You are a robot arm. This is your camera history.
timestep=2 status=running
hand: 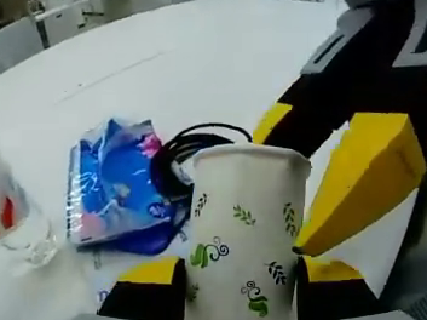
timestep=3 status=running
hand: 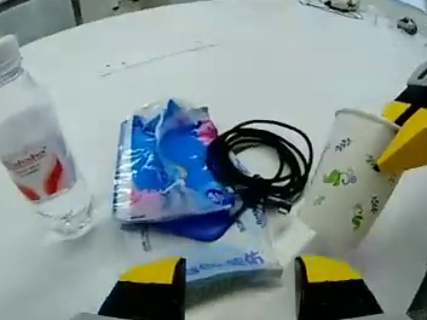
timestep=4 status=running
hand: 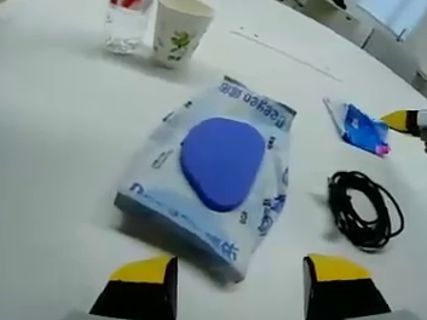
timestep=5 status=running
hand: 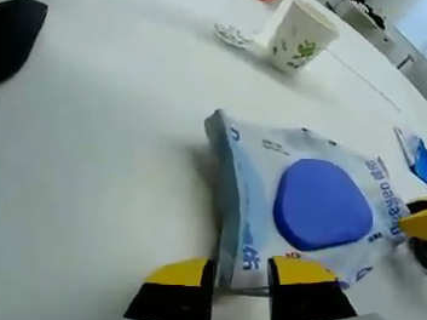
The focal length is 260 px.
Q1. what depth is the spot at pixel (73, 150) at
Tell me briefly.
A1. About 13.0 centimeters from the camera.

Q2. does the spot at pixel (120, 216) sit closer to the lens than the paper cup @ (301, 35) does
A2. Yep.

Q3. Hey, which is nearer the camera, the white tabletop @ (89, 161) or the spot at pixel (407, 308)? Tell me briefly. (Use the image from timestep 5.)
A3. The white tabletop @ (89, 161) sits closer.

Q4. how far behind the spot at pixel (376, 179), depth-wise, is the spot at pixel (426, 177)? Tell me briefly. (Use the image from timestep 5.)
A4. by 12.5 centimeters

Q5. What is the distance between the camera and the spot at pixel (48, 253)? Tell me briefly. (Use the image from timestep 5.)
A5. 9.7 centimeters, roughly.

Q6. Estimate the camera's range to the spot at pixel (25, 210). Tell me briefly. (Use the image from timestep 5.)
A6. Looks like 10.1 centimeters.

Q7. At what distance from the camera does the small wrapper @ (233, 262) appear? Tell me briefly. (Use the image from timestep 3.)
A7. Roughly 18.0 centimeters from the viewpoint.

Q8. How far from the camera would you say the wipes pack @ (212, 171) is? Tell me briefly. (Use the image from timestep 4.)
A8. Roughly 21.3 centimeters.

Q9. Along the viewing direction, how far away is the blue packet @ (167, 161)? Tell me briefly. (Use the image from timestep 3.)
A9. Close to 23.2 centimeters.

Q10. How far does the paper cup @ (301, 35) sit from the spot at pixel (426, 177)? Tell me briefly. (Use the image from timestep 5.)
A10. Best guess: 35.5 centimeters.

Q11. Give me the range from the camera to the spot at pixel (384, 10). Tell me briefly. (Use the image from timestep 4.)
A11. The camera is 261.8 centimeters from the spot at pixel (384, 10).

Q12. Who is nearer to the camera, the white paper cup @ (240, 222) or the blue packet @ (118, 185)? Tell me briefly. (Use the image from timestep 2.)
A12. The white paper cup, it seems.

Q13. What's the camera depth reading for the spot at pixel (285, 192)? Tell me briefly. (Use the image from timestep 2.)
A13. Maybe 9.5 centimeters.

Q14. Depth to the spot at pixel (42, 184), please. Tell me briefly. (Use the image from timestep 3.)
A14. I'd estimate 15.2 centimeters.

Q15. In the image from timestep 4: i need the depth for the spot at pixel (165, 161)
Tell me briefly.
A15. Maybe 20.3 centimeters.

